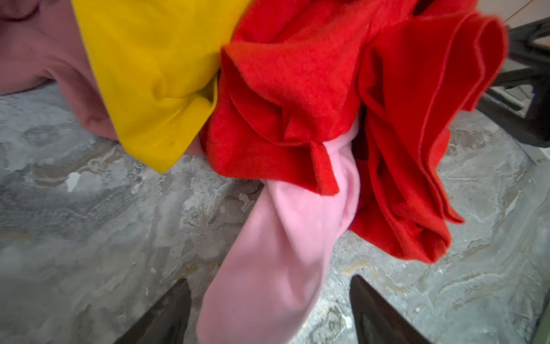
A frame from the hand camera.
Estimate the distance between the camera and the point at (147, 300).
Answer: approx. 13 cm
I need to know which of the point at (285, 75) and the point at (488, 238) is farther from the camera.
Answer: the point at (488, 238)
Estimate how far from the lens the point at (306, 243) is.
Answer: approx. 11 cm
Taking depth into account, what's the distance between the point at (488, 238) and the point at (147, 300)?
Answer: approx. 36 cm
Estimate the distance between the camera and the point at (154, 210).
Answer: approx. 14 cm
